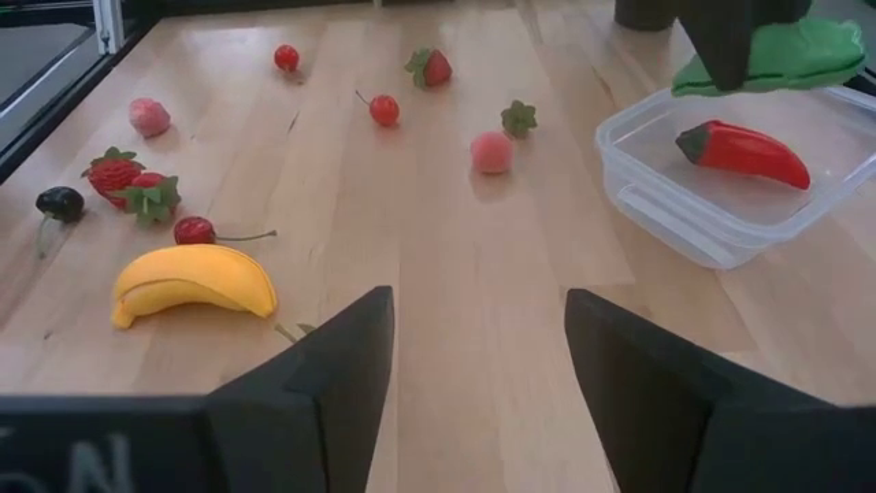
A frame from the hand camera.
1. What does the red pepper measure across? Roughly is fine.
Approximately 3 cm.
